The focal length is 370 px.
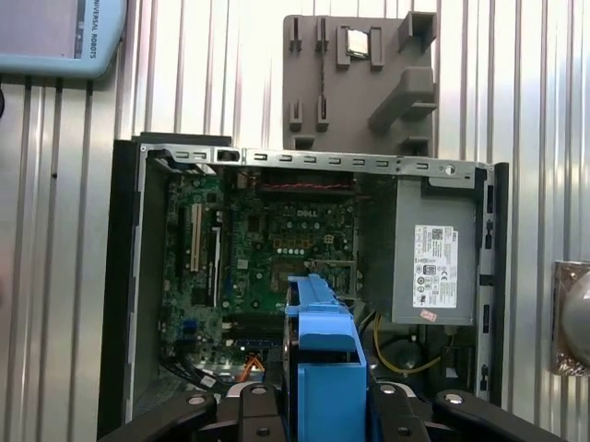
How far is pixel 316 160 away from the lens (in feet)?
1.07

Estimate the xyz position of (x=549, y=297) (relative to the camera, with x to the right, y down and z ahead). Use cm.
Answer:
(36.7, 10.3, 51.7)

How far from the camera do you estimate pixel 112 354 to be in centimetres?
31.2

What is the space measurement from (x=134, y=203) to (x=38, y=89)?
0.31m

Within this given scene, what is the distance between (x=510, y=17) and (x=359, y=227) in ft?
1.27

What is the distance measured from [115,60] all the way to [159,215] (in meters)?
0.24

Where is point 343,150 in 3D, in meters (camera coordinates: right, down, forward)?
(0.068, -0.103, 0.498)

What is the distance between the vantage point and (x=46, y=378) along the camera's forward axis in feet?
1.55

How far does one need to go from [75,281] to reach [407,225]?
1.400ft

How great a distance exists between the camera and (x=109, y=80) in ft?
1.62

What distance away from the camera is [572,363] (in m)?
0.51

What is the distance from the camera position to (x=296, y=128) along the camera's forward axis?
49.0 centimetres

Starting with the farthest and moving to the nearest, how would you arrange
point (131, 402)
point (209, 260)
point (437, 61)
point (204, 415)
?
1. point (437, 61)
2. point (209, 260)
3. point (131, 402)
4. point (204, 415)

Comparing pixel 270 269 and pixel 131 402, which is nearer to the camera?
pixel 131 402

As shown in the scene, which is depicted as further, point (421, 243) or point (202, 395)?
point (421, 243)

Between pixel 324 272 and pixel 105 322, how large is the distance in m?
0.26

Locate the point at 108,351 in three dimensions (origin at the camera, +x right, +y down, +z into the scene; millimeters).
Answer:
(-159, 108, 311)

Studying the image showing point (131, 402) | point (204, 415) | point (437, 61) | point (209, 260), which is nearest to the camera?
point (204, 415)

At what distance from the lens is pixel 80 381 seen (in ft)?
1.56

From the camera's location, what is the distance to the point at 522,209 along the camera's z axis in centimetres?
51.8

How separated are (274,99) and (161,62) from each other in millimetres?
162

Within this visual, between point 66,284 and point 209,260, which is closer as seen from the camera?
point 209,260

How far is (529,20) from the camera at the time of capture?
20.81 inches
